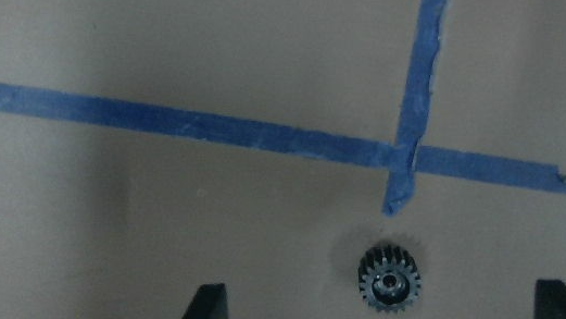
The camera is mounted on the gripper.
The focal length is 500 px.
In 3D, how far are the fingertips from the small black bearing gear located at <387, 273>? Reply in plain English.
Roughly 0.8 inches.
